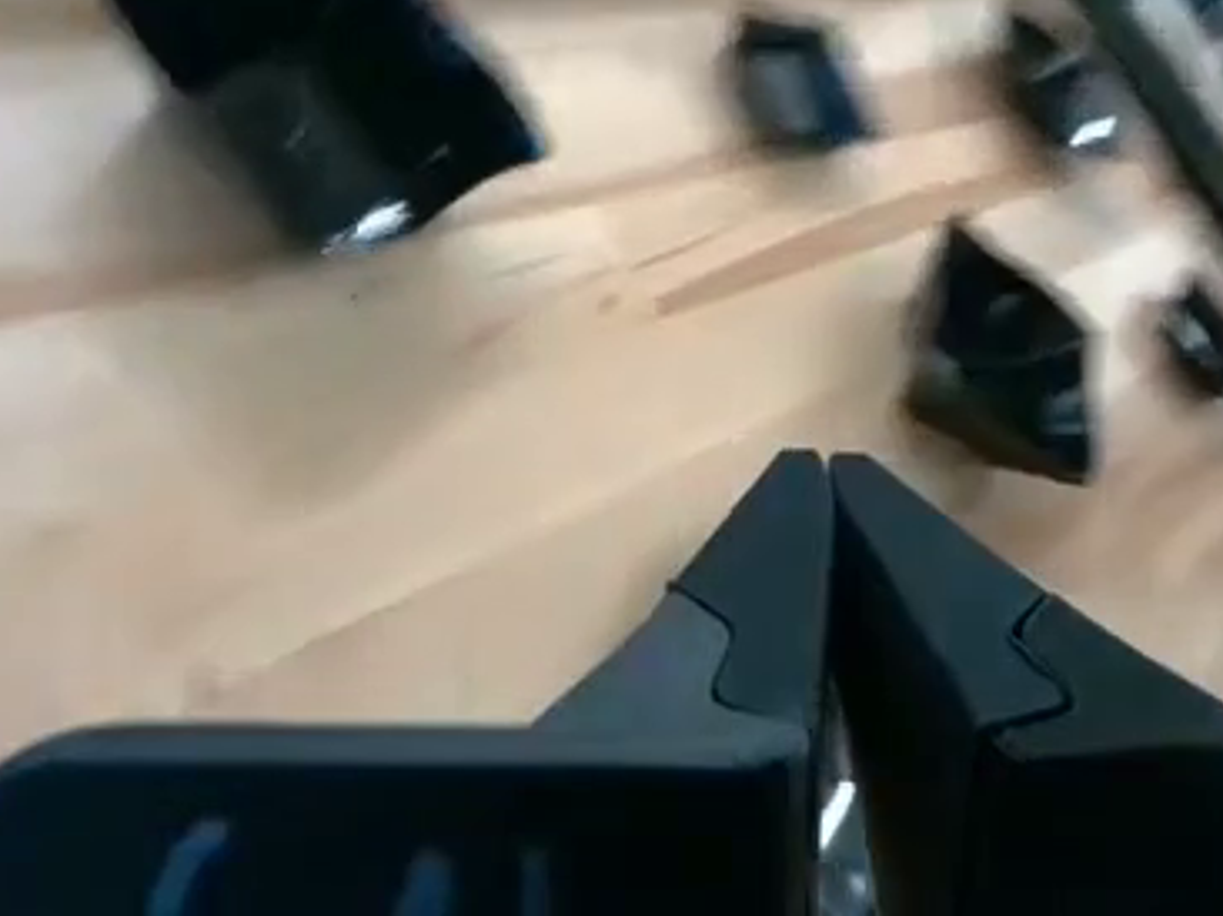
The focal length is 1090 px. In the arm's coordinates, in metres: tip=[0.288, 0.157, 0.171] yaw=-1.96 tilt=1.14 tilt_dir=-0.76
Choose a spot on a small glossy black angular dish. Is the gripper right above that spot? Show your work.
Small glossy black angular dish: at (1004, 346)
Spot straight below the gripper: (271, 830)
Offset right in the picture ~ 0.222 m
Offset up in the picture ~ 0.204 m
Picture right, in the arm's axes = (cos(yaw), sin(yaw)) = (cos(-1.96), sin(-1.96)) = (-0.379, -0.925)
Picture up, in the arm's axes = (-sin(yaw), cos(yaw)) = (0.925, -0.379)
Move = offset right * picture right + offset up * picture up = 0.222 * (-0.379, -0.925) + 0.204 * (0.925, -0.379) = (0.105, -0.283) m
Goal = tip + move = (0.288, 0.157) + (0.105, -0.283) = (0.393, -0.126) m
Distance to move = sqrt(0.105**2 + (-0.283)**2) = 0.302 m
Lined up (within 0.02 m)? 0.302 >= 0.02, so no
